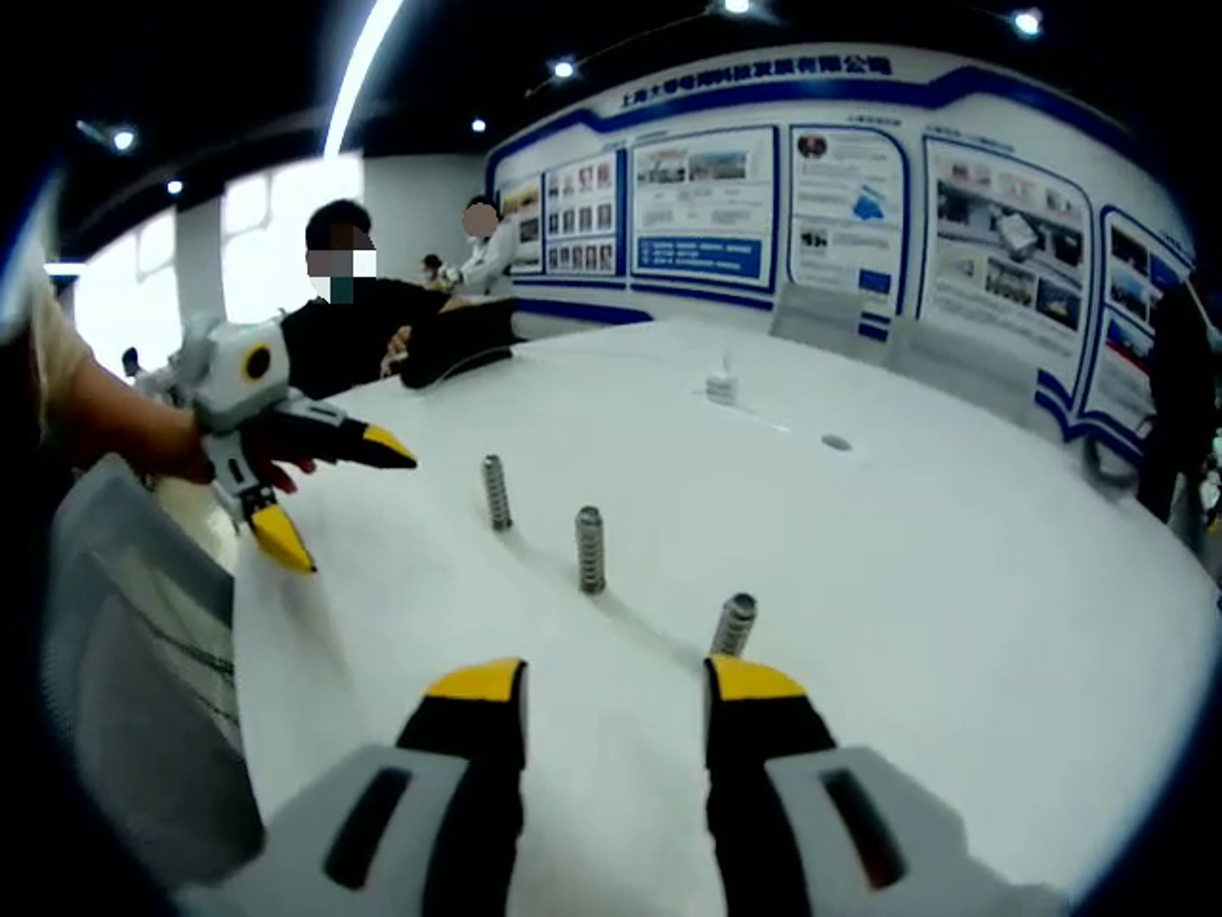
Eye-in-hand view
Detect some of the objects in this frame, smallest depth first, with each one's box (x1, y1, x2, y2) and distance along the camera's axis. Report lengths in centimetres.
silver metal bolt: [710, 592, 758, 657]; 15.5 cm
silver metal bolt: [577, 506, 605, 594]; 21.5 cm
silver metal bolt: [483, 455, 512, 531]; 26.8 cm
small white object: [706, 373, 737, 407]; 50.5 cm
black bag: [399, 298, 521, 390]; 64.3 cm
grey chair: [769, 283, 869, 357]; 167.3 cm

